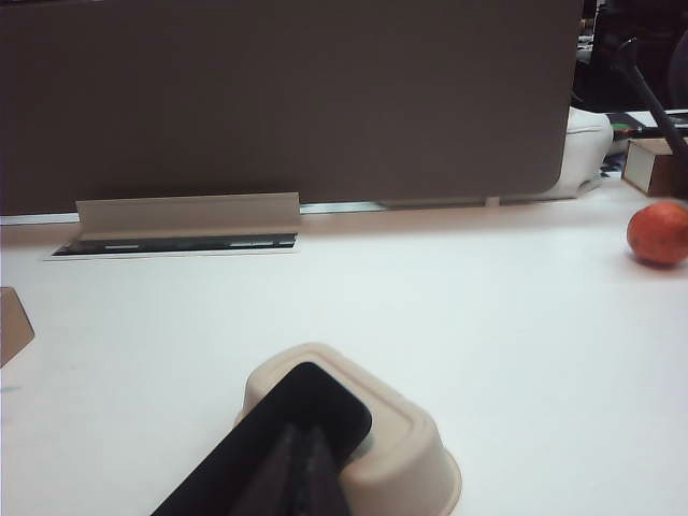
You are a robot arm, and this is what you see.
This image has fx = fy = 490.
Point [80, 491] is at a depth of thirty-six centimetres.
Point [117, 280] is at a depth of sixty-six centimetres.
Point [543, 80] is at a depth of seventy-one centimetres.
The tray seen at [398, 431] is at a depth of thirty-three centimetres.
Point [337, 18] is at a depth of sixty-eight centimetres.
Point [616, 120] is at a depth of one hundred twelve centimetres.
